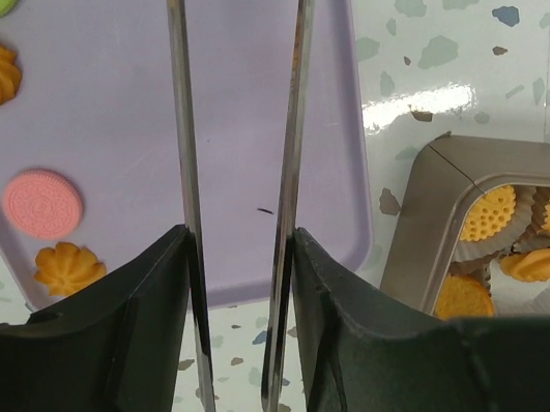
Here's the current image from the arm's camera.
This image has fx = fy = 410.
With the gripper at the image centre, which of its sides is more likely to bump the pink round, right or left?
left
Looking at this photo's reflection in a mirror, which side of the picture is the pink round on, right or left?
right
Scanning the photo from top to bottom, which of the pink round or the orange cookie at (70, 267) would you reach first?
the pink round
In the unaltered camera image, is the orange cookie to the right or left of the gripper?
left
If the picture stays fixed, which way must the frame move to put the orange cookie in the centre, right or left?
left
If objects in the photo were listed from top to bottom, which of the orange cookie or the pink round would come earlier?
the pink round
